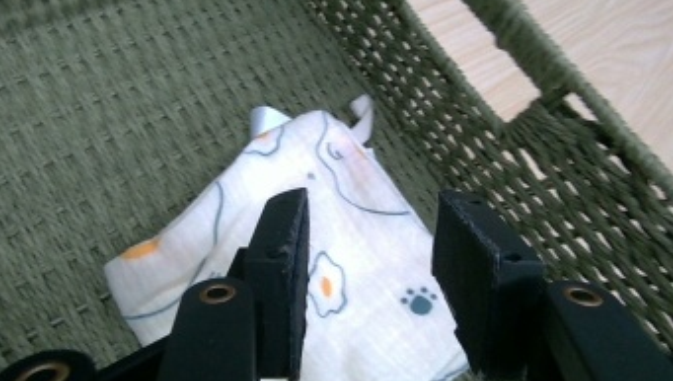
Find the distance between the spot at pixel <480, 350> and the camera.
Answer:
0.078 meters
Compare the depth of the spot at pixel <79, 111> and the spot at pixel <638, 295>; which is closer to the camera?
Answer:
the spot at pixel <638, 295>
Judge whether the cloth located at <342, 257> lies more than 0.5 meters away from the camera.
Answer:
no
